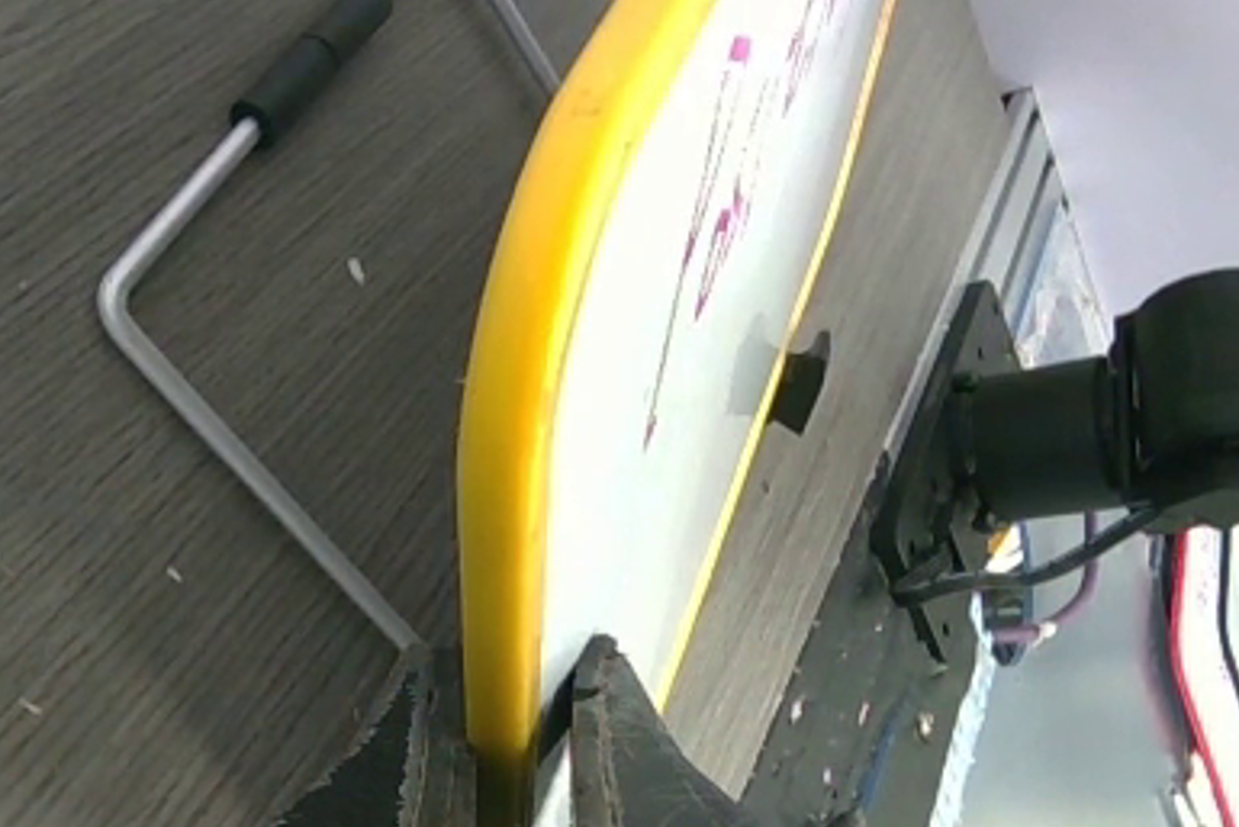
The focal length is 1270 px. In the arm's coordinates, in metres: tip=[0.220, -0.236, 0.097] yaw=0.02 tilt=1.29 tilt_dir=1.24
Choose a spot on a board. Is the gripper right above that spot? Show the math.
Board: pixel (551, 513)
Where the gripper would land: (96, 720)
Gap right in the picture ~ -0.042 m, ignoring height (the point only appears right of the landing spot because of the viewpoint)
Gap up in the picture ~ 0.005 m
Picture right, in the arm's axes = (cos(yaw), sin(yaw)) = (cos(0.02), sin(0.02)) = (1.000, 0.020)
Picture up, in the arm's axes = (-sin(yaw), cos(yaw)) = (-0.020, 1.000)
Move = gap right * picture right + gap up * picture up = -0.042 * (1.000, 0.020) + 0.005 * (-0.020, 1.000) = (-0.042, 0.004) m
Target = tip + move = (0.220, -0.236) + (-0.042, 0.004) = (0.178, -0.232) m
Length of the move = sqrt((-0.042)**2 + 0.004**2) = 0.042 m
Lined up (within 0.02 m)? 0.042 >= 0.02, so no
